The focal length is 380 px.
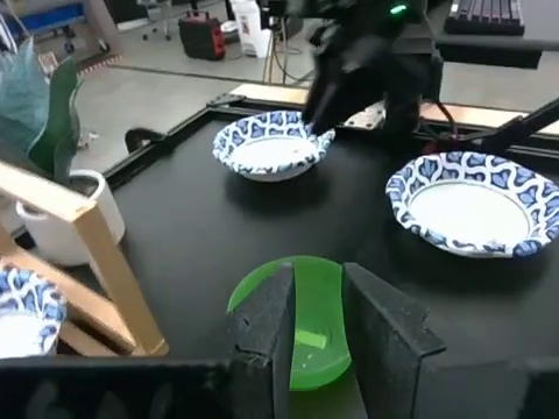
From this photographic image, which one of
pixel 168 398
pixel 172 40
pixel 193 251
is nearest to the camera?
pixel 168 398

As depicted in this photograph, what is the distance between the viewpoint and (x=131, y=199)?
1.808 ft

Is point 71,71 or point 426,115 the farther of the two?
point 426,115

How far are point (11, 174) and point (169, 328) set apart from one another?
7.51 inches

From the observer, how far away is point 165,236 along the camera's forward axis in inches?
18.70

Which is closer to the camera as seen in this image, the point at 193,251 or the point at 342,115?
the point at 342,115

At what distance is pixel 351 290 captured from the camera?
0.09 m

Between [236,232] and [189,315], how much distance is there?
12.7 cm

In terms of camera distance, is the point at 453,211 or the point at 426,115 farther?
the point at 426,115

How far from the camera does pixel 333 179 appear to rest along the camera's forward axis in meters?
0.54

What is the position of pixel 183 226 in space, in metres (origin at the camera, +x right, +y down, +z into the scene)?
(-0.124, 0.022, 0.489)

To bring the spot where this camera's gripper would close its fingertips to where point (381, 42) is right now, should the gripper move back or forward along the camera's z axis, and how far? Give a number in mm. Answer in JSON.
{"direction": "forward", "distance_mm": 195}

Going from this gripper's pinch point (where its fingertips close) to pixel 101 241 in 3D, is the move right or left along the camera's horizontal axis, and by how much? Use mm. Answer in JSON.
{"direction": "left", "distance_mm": 130}

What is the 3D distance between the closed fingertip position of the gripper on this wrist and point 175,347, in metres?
0.29

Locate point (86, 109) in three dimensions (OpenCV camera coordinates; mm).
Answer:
(-1768, -913, 3469)

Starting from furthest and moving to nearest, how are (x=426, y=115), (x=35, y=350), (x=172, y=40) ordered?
(x=172, y=40), (x=426, y=115), (x=35, y=350)

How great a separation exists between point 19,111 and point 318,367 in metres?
0.38

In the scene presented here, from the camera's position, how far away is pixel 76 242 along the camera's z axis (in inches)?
16.82

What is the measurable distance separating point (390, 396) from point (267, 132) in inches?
23.72

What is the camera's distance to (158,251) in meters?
0.46

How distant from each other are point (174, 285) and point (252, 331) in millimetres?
366

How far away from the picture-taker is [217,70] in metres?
3.96

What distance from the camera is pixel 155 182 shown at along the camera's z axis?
0.58 m

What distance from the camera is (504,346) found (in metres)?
0.31

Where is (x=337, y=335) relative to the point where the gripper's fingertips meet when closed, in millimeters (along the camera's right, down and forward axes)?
(40, 93, 228)

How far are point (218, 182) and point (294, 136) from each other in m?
0.16

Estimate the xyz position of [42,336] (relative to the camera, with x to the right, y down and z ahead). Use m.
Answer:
(-0.192, 0.103, 0.304)
